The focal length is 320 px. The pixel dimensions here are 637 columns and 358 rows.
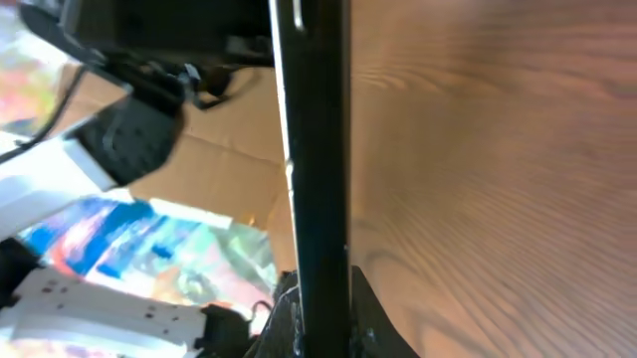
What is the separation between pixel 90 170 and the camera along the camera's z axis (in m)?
0.254

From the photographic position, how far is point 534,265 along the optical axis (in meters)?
0.210

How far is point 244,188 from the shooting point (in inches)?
37.29

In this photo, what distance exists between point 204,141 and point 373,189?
59.3 cm

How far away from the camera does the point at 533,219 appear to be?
0.721ft

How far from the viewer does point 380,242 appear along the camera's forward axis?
386mm

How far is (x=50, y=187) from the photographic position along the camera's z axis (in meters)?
0.256

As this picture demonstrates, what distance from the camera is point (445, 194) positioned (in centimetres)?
30.8

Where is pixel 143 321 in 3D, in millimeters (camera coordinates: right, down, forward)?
(-200, 168, 372)

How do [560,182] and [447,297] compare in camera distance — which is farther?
[447,297]

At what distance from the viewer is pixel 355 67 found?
0.658m

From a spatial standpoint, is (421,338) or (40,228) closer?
(421,338)

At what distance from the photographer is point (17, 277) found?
0.327m

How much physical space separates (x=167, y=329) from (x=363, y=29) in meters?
0.641

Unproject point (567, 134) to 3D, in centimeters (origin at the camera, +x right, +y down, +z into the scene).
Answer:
(17.0, -2.9, 21.5)

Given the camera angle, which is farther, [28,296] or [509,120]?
[28,296]

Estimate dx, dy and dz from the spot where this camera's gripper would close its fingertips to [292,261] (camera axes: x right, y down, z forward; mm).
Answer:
(-49, 142, 585)

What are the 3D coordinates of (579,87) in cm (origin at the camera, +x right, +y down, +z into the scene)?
(17.9, -6.1, 21.6)

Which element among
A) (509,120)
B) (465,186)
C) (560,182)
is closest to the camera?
(560,182)

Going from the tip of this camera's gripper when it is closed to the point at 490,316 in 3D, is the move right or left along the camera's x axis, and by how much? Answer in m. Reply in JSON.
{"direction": "right", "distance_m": 0.125}

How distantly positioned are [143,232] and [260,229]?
1.084 ft

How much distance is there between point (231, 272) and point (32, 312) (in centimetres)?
71.7

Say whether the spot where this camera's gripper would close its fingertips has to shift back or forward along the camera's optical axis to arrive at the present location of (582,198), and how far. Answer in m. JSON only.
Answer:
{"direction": "forward", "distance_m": 0.100}

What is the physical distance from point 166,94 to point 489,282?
0.921ft

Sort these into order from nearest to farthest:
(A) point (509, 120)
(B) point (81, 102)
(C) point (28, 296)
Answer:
(A) point (509, 120) → (C) point (28, 296) → (B) point (81, 102)

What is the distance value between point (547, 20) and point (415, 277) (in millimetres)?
247

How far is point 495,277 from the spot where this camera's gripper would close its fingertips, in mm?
195
